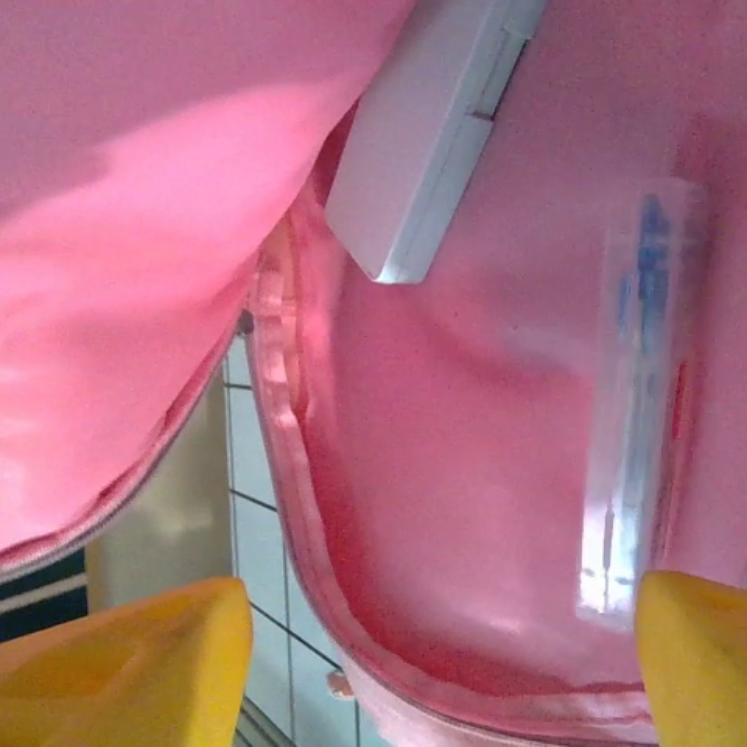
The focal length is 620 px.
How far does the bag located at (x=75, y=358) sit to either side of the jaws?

Left by 4.3 in.

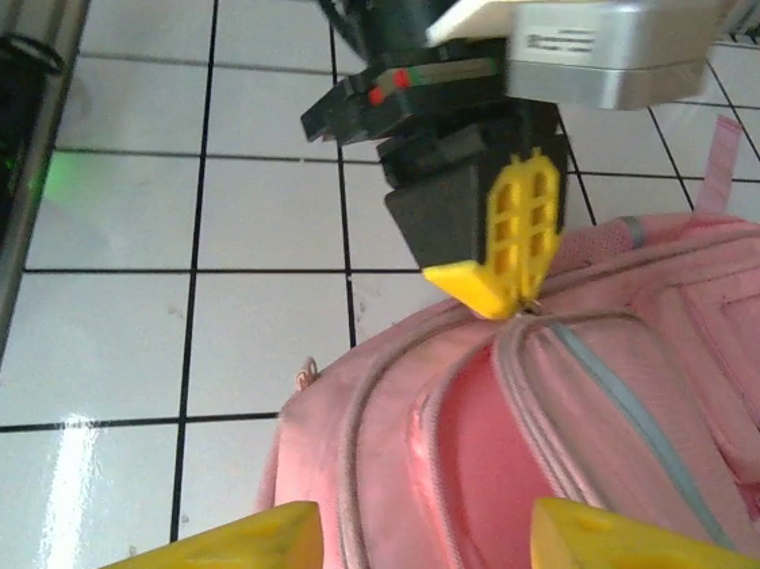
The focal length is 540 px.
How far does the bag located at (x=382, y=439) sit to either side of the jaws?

Left by 0.5 in.

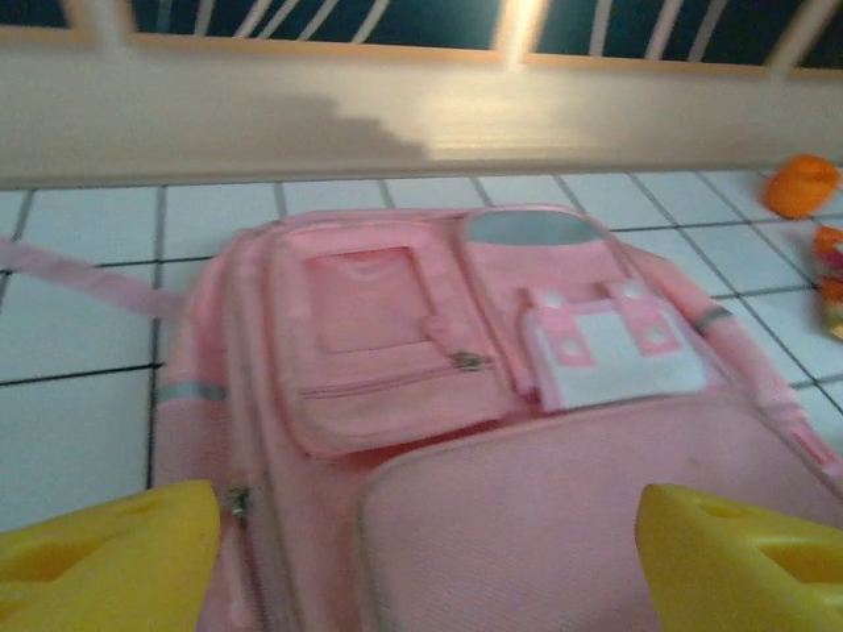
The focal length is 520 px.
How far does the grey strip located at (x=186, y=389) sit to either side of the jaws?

Left by 4.9 in.

